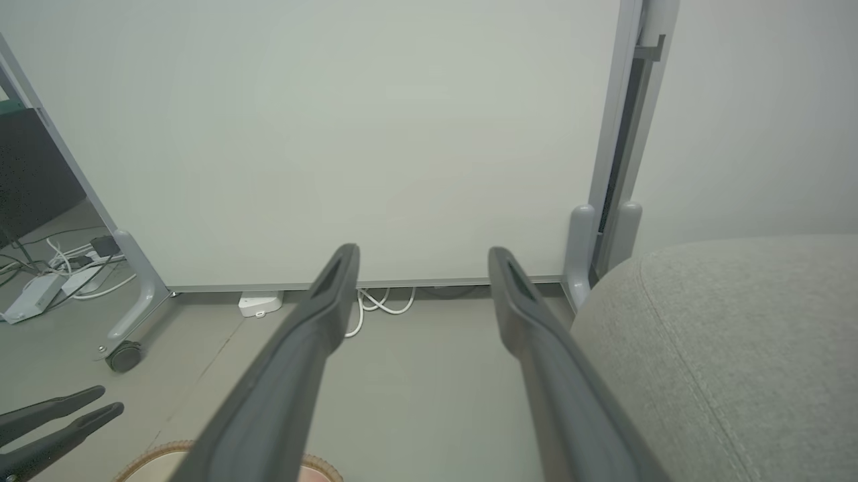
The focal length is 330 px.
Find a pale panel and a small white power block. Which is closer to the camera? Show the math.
Pale panel: pixel (335, 134), depth ≈ 54.2 cm
Small white power block: pixel (261, 304), depth ≈ 77.5 cm
Depths: 54.2 < 77.5
Closer to the camera: pale panel
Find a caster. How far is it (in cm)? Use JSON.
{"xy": [125, 355], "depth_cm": 66.7}
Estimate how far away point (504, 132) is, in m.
0.520
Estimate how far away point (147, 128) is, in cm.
55.9
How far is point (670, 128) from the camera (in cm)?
49.6
